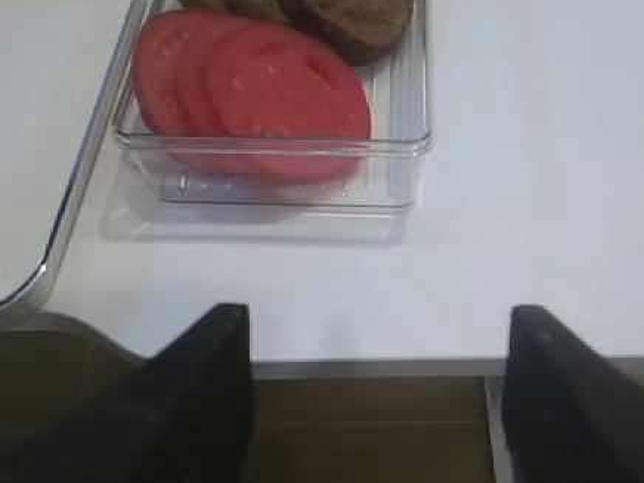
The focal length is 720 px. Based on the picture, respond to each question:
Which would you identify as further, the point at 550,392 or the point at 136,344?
the point at 136,344

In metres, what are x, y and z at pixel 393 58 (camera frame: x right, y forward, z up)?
(0.038, 0.379, 0.098)

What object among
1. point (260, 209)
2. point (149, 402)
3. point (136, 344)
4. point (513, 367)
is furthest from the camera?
point (260, 209)

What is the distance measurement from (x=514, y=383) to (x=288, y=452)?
2.988 ft

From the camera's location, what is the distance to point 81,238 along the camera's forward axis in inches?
12.92

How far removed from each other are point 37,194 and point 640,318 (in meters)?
0.271

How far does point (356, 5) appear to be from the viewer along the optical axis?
13.77 inches

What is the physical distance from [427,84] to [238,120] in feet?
0.331

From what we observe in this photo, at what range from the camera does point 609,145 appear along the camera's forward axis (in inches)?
13.60

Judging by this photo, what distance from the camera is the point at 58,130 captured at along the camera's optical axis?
36.2 cm

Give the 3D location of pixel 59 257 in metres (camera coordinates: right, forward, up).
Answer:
(-0.109, 0.315, -0.006)

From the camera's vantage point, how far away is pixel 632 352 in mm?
285

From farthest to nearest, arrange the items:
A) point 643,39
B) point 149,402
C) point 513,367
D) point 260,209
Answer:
1. point 643,39
2. point 260,209
3. point 513,367
4. point 149,402

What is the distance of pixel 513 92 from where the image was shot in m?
0.368

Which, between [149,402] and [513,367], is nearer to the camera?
[149,402]

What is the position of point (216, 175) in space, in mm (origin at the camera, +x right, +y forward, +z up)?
(-46, 317, 29)

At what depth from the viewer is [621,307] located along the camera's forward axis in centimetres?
29.6

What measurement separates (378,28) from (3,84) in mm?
193

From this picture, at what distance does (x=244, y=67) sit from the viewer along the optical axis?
316 millimetres

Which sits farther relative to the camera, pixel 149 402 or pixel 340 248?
pixel 340 248

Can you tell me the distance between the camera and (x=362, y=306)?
304 millimetres

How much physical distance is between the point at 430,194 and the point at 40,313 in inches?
6.89

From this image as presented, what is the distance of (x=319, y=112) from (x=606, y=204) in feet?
0.457
